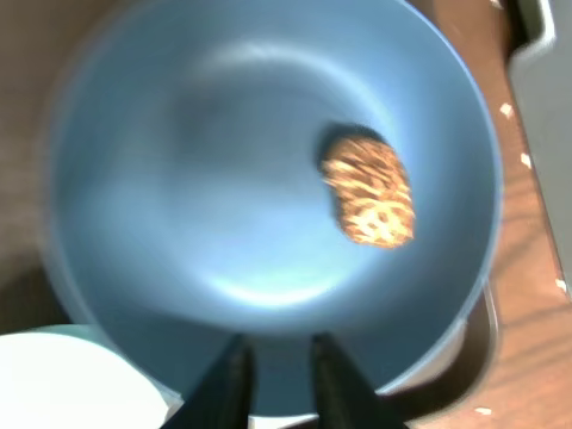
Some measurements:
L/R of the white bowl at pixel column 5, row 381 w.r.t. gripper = left
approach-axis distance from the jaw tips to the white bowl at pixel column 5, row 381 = 47 millimeters
